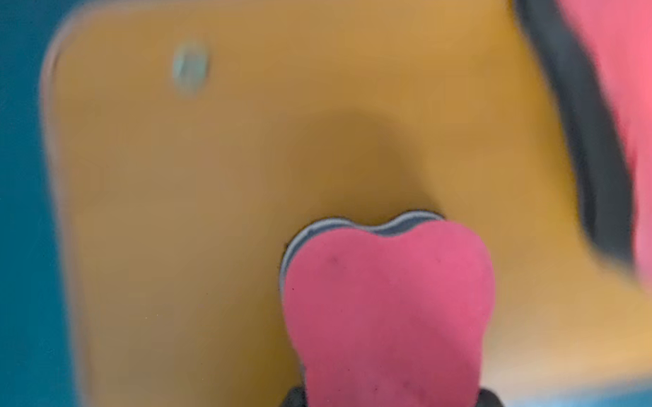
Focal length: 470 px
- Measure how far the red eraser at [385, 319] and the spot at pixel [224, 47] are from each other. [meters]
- 0.067 m
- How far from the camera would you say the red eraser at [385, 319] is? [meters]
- 0.084 m
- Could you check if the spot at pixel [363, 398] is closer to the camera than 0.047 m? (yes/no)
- no
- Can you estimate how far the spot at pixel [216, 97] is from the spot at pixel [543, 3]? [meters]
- 0.075 m
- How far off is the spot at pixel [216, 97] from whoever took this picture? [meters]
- 0.110 m
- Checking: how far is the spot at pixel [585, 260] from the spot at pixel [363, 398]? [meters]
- 0.063 m
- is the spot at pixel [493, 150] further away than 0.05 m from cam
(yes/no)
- yes
